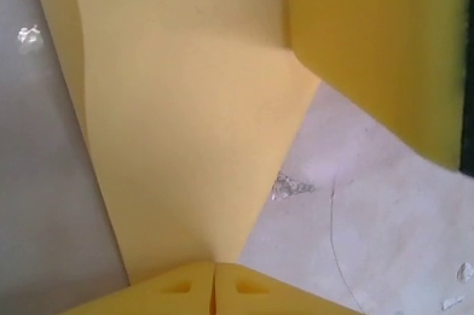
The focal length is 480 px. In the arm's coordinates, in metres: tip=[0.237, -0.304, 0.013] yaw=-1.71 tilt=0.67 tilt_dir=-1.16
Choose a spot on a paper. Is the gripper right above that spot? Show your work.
Paper: at (195, 59)
Spot straight below the gripper: (210, 281)
Error right in the image ≈ -0.004 m
Error up in the image ≈ 0.044 m
Image right, in the arm's axes = (cos(yaw), sin(yaw)) = (cos(-1.71), sin(-1.71)) = (-0.139, -0.990)
Image up, in the arm's axes = (-sin(yaw), cos(yaw)) = (0.990, -0.139)
Move = error right × image right + error up × image up = -0.004 × (-0.139, -0.990) + 0.044 × (0.990, -0.139) = (0.044, -0.002) m
Target = tip + move = (0.237, -0.304) + (0.044, -0.002) = (0.281, -0.306) m
Length of the move = √(0.044² + (-0.002)²) = 0.044 m
Lined up (within 0.02 m)? 0.044 ≥ 0.02, so no
